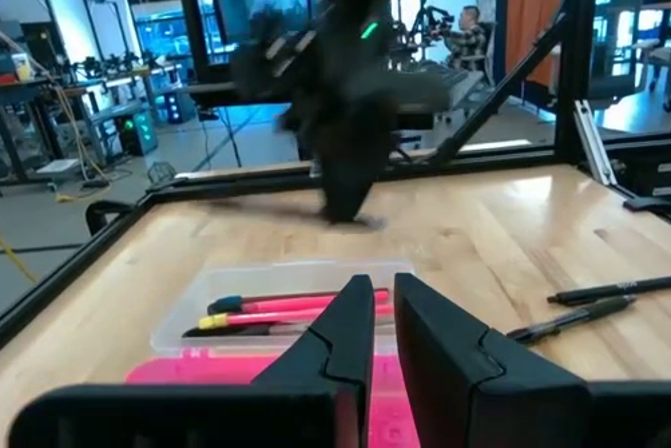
<question>sideways move needed to align with the pink tray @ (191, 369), in inches? A rough figure will do. Tell me briefly.</question>
<answer>Best guess: 5 inches left.</answer>
<question>To get my fingers lined up with the pen @ (529, 334), which way and how far do I move sideways, in inches? A rough figure will do. Tell me briefly.</question>
<answer>I'd say 6 inches right.</answer>
<question>How far does the hand have to reach forward to get level with the pen @ (529, 334), in inches? A rough figure will do. Tell me briefly.</question>
<answer>8 inches or so.</answer>
<question>The pink tray is how far from the camera, in inches? A rough figure will do. Tell me briefly.</question>
<answer>I'd estimate 12 inches.</answer>
